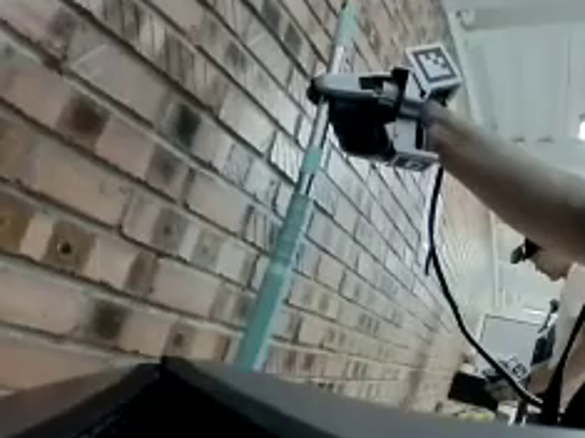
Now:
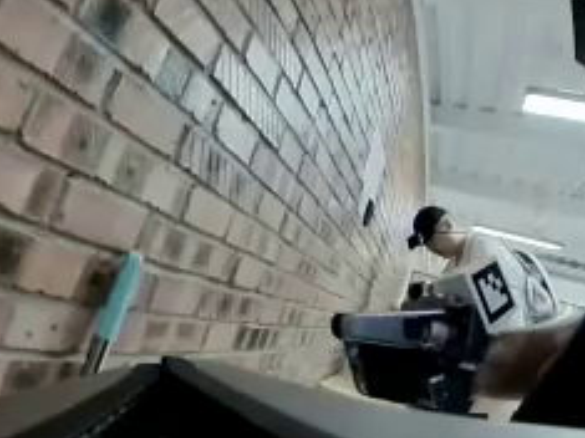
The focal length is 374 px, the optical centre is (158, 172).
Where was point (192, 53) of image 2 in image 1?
[251, 144]
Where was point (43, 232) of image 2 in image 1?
[139, 303]
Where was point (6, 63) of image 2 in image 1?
[109, 174]
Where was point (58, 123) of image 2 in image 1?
[149, 216]
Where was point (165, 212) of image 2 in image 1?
[235, 281]
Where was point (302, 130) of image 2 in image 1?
[355, 194]
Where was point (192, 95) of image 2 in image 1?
[254, 179]
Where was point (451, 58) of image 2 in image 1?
[503, 93]
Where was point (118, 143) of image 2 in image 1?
[195, 227]
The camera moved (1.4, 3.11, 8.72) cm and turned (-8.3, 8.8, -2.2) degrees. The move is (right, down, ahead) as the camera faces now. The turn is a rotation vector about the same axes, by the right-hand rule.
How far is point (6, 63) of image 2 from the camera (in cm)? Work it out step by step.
In image 1: (109, 174)
Lens distortion: too large to triangulate
Depth ~ 27.8 cm
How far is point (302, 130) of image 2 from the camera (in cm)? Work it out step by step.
In image 1: (355, 194)
Lens distortion: too large to triangulate
Depth ~ 71.3 cm
